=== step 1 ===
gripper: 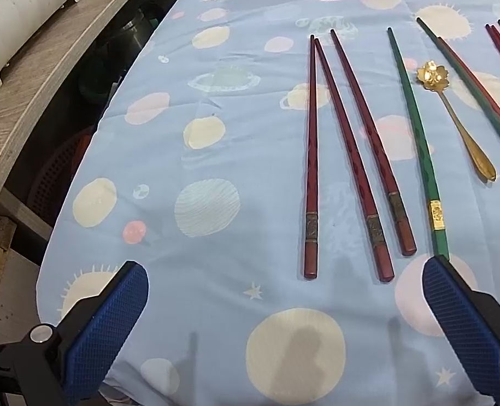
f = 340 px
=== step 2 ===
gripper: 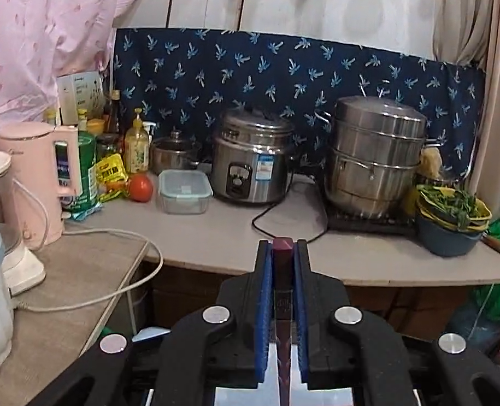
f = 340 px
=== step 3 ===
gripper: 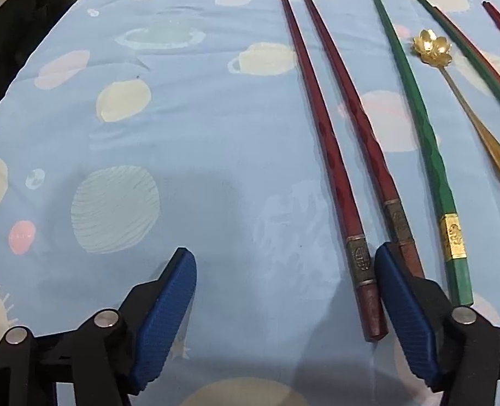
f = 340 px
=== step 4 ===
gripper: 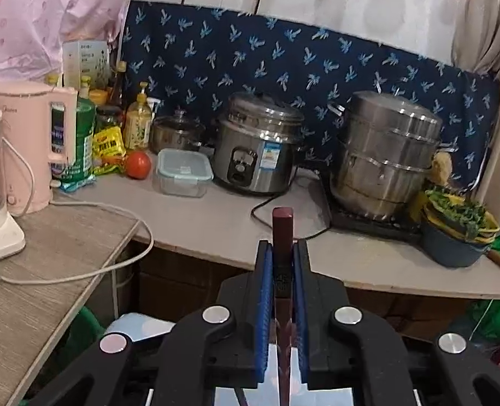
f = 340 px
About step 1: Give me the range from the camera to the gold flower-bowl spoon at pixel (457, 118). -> About 207 millimeters.
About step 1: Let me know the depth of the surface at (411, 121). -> Around 218 millimeters.
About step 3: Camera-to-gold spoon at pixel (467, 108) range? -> It's 152 millimeters away.
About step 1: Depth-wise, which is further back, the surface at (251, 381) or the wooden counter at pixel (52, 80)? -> The wooden counter at pixel (52, 80) is further.
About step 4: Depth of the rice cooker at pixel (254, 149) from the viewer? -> The depth is 896 millimeters.
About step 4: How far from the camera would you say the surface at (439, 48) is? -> It's roughly 1082 millimeters from the lens.
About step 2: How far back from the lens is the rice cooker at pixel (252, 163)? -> Approximately 950 millimeters.
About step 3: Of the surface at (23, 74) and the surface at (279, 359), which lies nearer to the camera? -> the surface at (279, 359)
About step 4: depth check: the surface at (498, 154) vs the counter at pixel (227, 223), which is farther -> The surface at (498, 154) is farther.
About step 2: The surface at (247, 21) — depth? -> Around 1141 millimeters.
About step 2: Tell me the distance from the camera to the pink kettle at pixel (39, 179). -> It's roughly 589 millimeters from the lens.
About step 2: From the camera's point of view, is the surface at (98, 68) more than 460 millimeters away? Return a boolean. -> true
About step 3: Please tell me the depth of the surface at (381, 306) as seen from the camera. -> 112 millimeters.
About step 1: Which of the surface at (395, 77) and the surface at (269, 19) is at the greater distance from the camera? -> That's the surface at (269, 19).
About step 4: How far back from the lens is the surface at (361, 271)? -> I'd estimate 728 millimeters.
